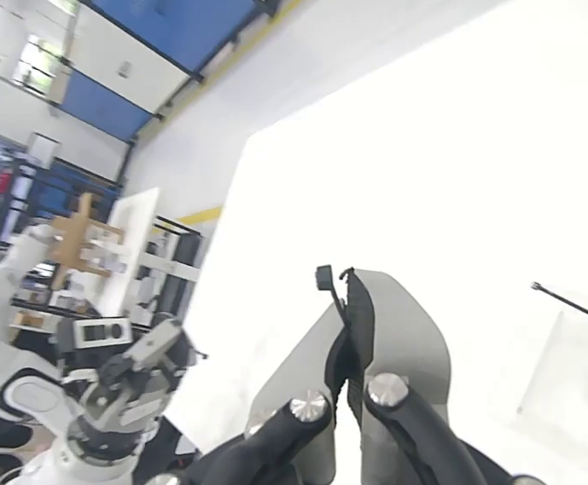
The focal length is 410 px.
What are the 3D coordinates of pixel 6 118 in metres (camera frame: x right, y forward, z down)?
(-3.168, 5.246, -1.333)

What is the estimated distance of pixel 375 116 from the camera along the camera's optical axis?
1.691 feet

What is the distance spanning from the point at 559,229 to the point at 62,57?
5.324m

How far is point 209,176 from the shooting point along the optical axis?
3.055 metres

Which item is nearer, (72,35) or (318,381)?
(318,381)

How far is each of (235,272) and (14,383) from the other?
1.498 metres

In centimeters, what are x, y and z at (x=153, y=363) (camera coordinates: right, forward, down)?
(-12.4, 36.5, 11.4)

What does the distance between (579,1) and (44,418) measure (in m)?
2.115

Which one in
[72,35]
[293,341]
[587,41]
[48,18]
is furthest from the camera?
[48,18]

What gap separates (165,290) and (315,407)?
3188mm

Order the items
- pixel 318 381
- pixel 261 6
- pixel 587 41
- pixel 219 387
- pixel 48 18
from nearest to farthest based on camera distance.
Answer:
pixel 318 381 < pixel 587 41 < pixel 219 387 < pixel 261 6 < pixel 48 18

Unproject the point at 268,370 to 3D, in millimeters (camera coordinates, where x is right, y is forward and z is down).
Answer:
(-26, 504, 172)

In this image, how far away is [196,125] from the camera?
3.692 metres

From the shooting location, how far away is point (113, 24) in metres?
3.877

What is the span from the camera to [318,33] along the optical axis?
232.3 centimetres

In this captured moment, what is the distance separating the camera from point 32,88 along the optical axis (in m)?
5.332

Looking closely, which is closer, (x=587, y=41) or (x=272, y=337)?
(x=587, y=41)

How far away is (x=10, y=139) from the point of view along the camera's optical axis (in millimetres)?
5274

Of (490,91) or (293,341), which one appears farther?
(293,341)

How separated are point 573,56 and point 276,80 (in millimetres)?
2452

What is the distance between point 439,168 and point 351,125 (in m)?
0.196

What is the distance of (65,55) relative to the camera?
456.3 cm

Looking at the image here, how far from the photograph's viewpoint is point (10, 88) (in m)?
5.256
